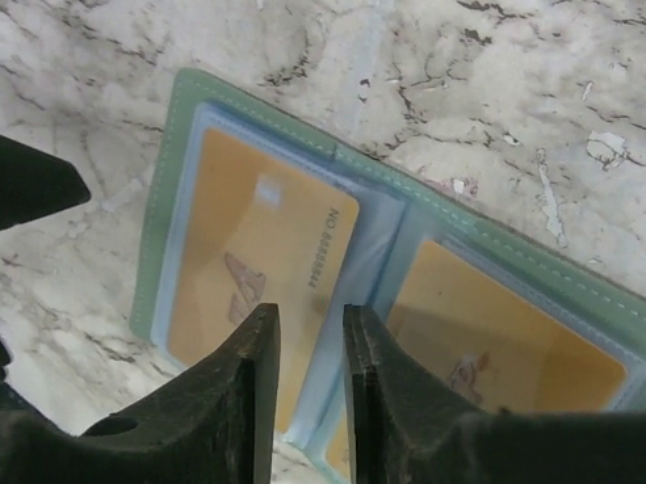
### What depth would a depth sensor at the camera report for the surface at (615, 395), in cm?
12.8 centimetres

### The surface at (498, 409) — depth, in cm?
13.9 centimetres

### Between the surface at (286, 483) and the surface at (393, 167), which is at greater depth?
The surface at (286, 483)

